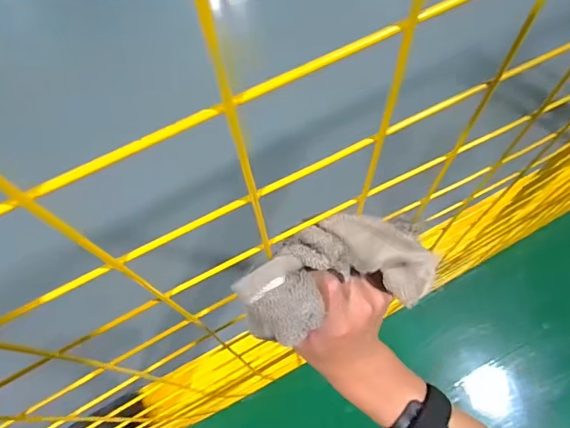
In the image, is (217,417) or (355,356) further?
(217,417)

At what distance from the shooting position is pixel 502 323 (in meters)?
1.332

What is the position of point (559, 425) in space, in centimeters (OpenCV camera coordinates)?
(78.4, 60.4, 127.5)

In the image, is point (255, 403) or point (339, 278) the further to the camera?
point (255, 403)

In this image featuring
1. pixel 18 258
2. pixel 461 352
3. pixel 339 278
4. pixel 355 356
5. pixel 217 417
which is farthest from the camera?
pixel 461 352

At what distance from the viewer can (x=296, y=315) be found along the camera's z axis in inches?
10.89

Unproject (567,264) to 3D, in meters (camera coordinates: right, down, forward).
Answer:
(0.867, 0.156, 1.370)

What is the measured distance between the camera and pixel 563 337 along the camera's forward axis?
127.6 cm

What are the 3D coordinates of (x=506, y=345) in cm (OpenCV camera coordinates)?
(66.3, 39.4, 133.9)

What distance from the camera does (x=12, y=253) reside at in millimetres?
418

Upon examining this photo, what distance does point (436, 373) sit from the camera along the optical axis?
1.415 metres

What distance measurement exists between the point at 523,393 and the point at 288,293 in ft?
4.445

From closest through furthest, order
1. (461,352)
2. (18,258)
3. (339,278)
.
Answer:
1. (339,278)
2. (18,258)
3. (461,352)

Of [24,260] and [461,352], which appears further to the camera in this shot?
[461,352]

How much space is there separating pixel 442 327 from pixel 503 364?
0.199 m

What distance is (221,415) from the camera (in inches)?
50.01

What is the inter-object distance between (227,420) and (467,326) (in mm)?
778

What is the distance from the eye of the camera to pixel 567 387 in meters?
1.279

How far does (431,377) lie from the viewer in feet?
4.647

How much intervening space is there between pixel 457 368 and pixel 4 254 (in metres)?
1.348

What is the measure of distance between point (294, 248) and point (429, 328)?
126.2cm

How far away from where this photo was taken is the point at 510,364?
4.389 ft

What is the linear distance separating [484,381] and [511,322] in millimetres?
207
